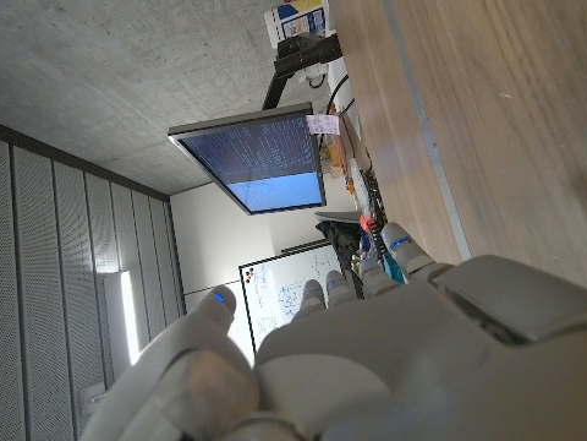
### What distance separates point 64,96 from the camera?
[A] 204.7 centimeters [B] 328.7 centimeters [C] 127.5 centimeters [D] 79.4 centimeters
[C]

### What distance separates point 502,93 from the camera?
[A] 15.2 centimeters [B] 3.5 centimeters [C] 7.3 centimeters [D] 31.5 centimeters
[A]

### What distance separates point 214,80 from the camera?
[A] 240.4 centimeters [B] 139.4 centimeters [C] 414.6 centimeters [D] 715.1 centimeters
[B]

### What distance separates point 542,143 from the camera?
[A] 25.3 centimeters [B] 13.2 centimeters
[B]

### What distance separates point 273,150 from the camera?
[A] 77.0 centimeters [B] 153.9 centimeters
[A]

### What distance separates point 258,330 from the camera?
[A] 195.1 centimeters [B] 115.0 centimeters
[A]

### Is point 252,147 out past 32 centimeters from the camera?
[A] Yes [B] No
[A]

